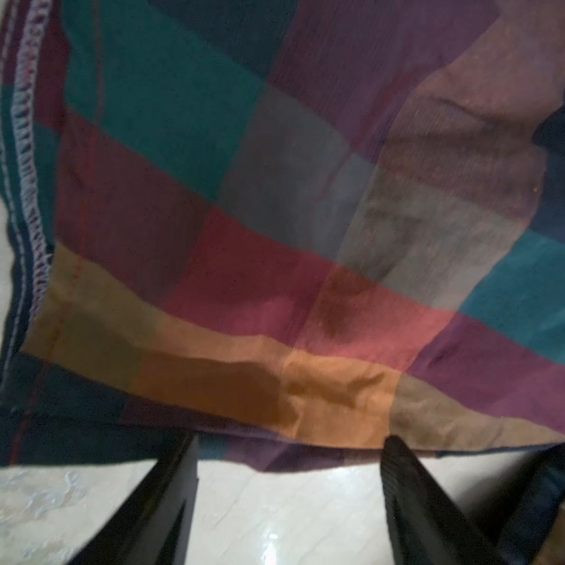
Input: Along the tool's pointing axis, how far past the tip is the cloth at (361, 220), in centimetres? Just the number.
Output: 4.3
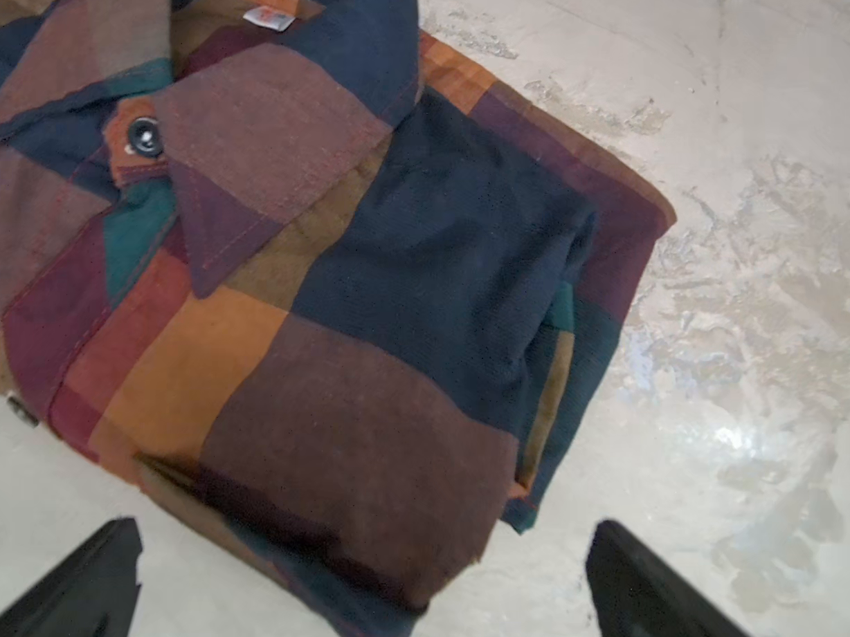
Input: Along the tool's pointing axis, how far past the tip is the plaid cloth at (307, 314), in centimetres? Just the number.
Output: 6.2
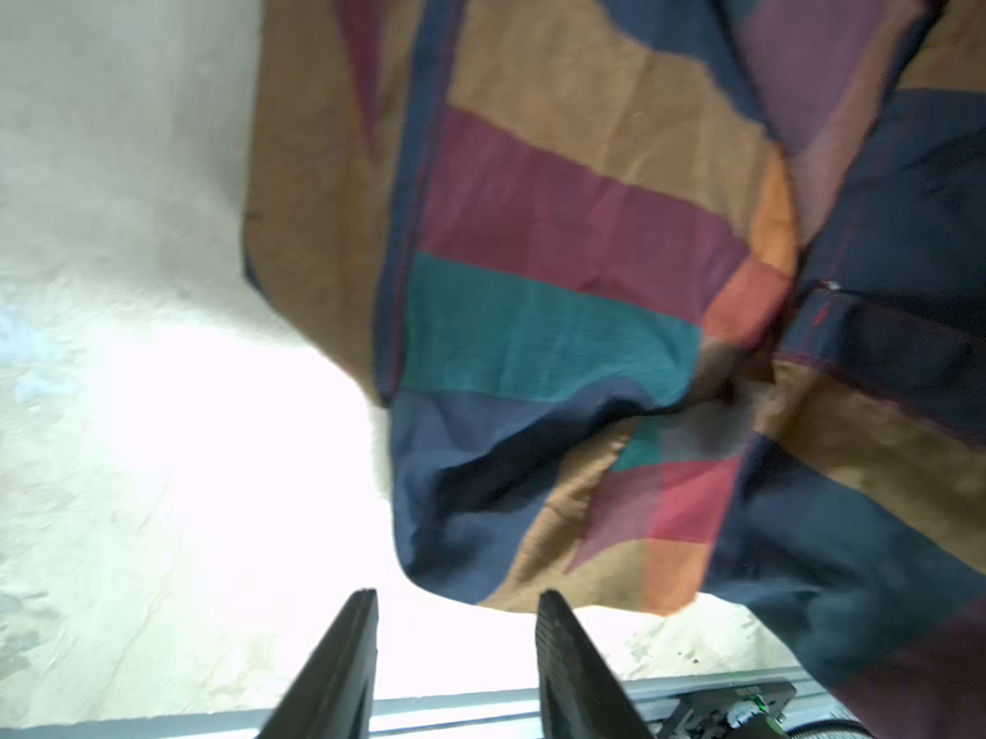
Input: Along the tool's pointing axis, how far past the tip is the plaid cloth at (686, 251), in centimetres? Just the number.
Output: 8.7
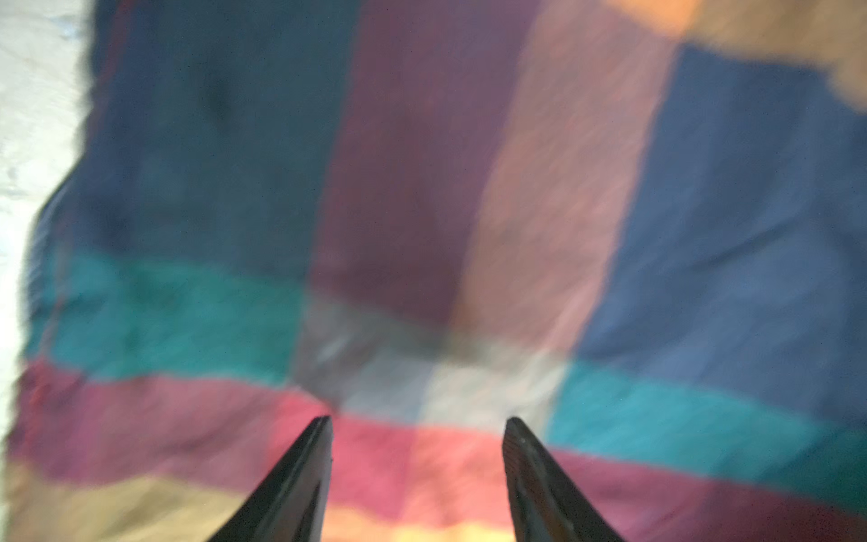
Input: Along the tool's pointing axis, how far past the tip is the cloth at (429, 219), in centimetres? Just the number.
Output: 3.9
